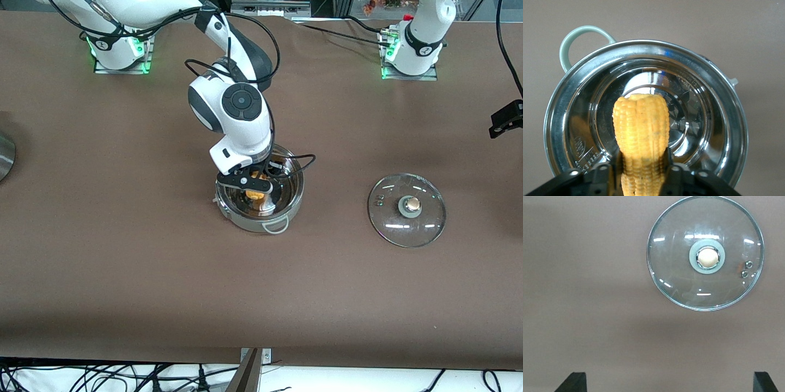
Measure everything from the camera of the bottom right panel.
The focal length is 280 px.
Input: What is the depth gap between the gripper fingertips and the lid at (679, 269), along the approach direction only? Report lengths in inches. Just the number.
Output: 16.7
